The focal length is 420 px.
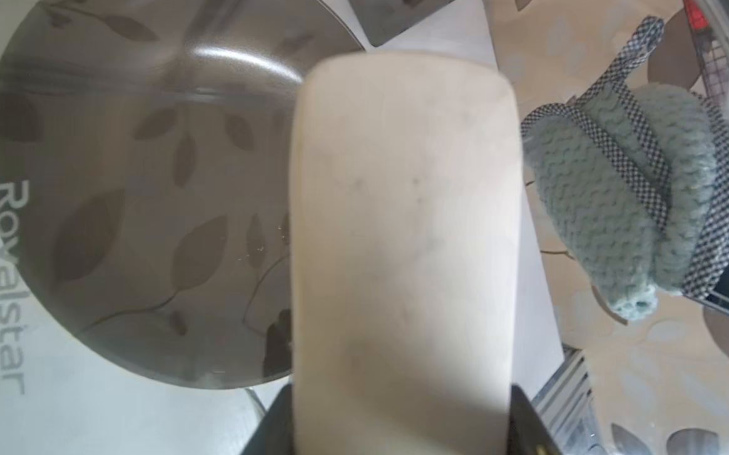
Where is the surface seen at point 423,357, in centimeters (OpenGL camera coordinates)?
(1.1, -2.1, -7.6)

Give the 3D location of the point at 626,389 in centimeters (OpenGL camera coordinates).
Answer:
(49.1, -27.8, -77.7)

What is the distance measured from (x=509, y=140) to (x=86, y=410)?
36.4cm

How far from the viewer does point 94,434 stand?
335 millimetres

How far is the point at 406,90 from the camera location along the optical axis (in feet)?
0.235

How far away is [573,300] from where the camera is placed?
2.665 feet

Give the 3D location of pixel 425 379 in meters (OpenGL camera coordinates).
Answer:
(0.011, -0.024, -0.077)

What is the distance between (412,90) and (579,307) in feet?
2.817

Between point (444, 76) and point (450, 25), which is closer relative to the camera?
point (444, 76)

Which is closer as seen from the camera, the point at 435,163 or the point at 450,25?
the point at 435,163

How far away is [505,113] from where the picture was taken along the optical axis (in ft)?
0.236

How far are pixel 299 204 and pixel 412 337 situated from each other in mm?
29

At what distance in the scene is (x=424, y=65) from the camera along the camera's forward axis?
7.2cm

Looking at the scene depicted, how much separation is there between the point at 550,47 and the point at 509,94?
0.793 meters

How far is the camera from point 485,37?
0.713 m

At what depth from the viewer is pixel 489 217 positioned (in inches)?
2.88

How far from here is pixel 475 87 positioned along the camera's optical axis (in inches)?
2.82

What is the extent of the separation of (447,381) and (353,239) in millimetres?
29

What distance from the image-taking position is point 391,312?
76 millimetres

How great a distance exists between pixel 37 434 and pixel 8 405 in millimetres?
26
